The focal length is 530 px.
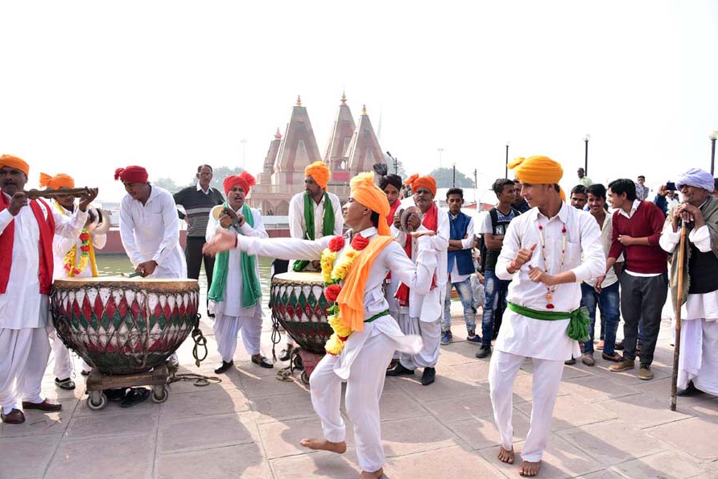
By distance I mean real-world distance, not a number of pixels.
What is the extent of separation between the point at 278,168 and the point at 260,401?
1325 inches

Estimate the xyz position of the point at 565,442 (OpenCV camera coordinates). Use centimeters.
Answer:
(134, 132, 344)

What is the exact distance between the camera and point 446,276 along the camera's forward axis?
5.13 metres

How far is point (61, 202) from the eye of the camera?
4.90 m

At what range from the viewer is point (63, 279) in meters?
3.87

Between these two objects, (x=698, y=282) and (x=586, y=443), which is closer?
(x=586, y=443)

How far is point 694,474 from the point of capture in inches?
119

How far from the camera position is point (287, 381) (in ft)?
15.3

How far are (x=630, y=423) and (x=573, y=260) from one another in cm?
147

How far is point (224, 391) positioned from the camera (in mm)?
4376

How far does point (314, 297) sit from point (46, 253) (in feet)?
6.66

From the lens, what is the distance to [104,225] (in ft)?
16.2

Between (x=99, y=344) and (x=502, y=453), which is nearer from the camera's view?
(x=502, y=453)

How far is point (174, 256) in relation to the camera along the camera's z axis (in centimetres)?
494

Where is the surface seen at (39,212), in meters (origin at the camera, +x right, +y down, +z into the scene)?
(-2.40, -0.21, 3.98)

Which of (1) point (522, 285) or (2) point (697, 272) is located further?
(2) point (697, 272)

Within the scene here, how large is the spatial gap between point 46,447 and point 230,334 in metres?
1.91

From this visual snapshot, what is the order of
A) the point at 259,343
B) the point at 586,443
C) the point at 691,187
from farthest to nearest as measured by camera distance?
the point at 259,343 → the point at 691,187 → the point at 586,443

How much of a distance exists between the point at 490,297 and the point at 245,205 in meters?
2.69

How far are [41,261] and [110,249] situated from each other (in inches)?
832

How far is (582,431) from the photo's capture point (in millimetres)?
3622

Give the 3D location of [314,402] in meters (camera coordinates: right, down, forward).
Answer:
(-0.26, 0.94, 3.06)

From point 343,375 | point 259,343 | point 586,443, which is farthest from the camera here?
point 259,343
